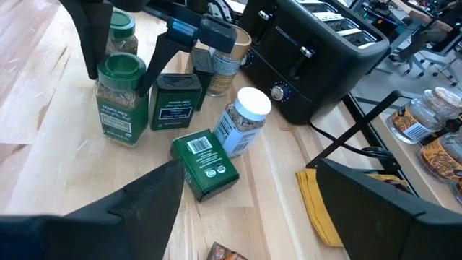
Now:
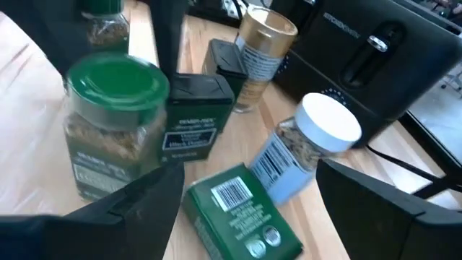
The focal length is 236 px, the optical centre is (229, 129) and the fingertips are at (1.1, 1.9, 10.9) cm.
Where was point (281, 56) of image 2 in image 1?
[240, 59]
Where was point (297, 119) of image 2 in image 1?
[235, 102]
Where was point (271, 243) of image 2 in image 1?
[219, 171]
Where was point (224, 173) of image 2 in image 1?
[195, 134]
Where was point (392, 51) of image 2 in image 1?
[317, 56]
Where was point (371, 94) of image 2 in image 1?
[305, 86]
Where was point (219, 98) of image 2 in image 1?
[192, 89]
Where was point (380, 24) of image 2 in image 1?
[310, 38]
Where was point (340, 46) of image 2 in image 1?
[286, 51]
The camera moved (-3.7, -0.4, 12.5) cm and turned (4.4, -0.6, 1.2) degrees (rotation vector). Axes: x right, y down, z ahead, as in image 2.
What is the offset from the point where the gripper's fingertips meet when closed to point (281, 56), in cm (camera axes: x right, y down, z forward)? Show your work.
Same point in image 1: (240, 59)
Lens distortion: small
With the camera's turn undone = (240, 59) rotated by (-4.4, 0.6, -1.2) degrees = (241, 78)
Parallax in x = 241 - 281 = -40 px
Pixels from centre = 241 - 229 = 12 px
Depth = (focal length * move right - pixels from centre * move ahead) / parallax = (236 * (-3.7) - 12 * 12.5) / (-40) = (-873.2 - 150) / (-40) = -1023.2 / (-40) = 25.6 cm
Right of the camera = (x - centre x) * depth / focal length = (281 - 229) * 25.6 / 236 = 5.6 cm
Down from the camera = (y - centre y) * depth / focal length = (56 - 129) * 25.6 / 236 = -7.9 cm
From the fingertips = (right, down, depth) - fingertips = (5.6, -7.9, 25.6) - (1.1, 1.9, 10.9) = (4.5, -9.8, 14.7) cm
Would closing now pinch that exact spot? no
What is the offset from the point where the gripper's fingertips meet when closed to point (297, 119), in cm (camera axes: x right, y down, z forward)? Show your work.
Same point in image 1: (235, 102)
Lens distortion: small
With the camera's turn undone = (235, 102) rotated by (-4.4, 0.6, -1.2) degrees = (237, 120)
Parallax in x = 237 - 297 = -60 px
Pixels from centre = 237 - 229 = 8 px
Depth = (focal length * move right - pixels from centre * move ahead) / parallax = (236 * (-3.7) - 8 * 12.5) / (-60) = (-873.2 - 100) / (-60) = -973.2 / (-60) = 16.2 cm
Right of the camera = (x - centre x) * depth / focal length = (297 - 229) * 16.2 / 236 = 4.7 cm
Down from the camera = (y - centre y) * depth / focal length = (119 - 129) * 16.2 / 236 = -0.7 cm
From the fingertips = (right, down, depth) - fingertips = (4.7, -0.7, 16.2) - (1.1, 1.9, 10.9) = (3.6, -2.6, 5.3) cm
Would closing now pinch that exact spot? no
